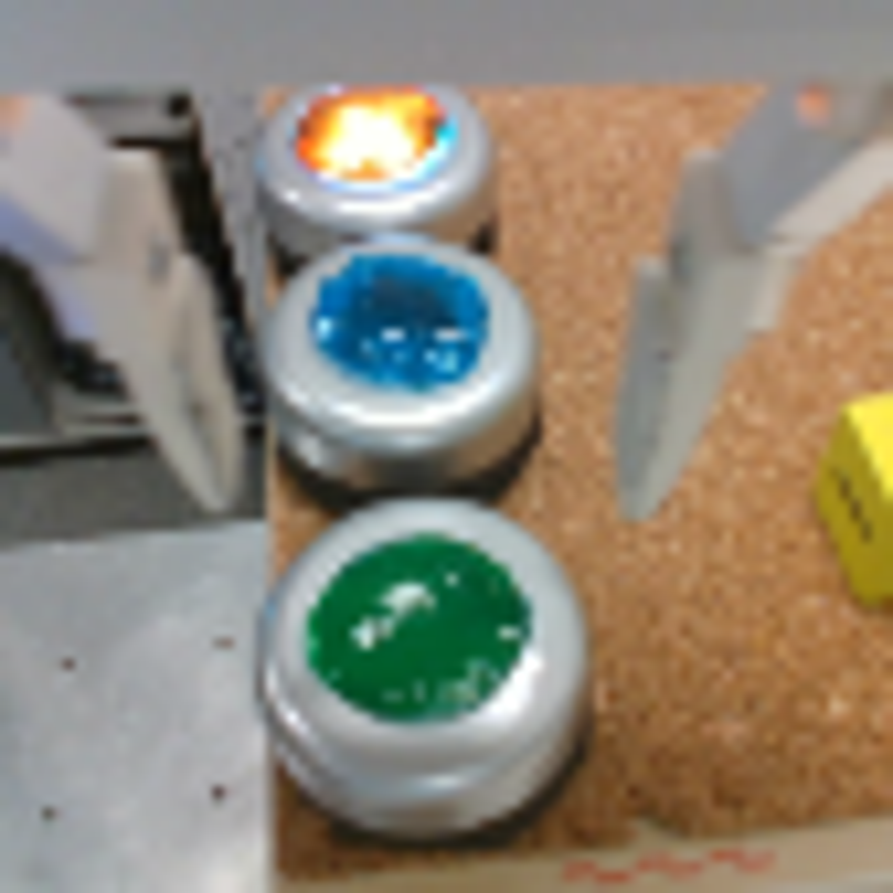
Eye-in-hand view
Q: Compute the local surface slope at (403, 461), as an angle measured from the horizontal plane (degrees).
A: 81
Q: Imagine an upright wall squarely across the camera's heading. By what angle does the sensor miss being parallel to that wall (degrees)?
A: 53
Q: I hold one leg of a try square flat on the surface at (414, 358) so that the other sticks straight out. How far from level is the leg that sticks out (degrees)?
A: 75
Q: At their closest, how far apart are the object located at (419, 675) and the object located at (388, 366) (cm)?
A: 1.4
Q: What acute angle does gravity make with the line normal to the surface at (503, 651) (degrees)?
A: 16
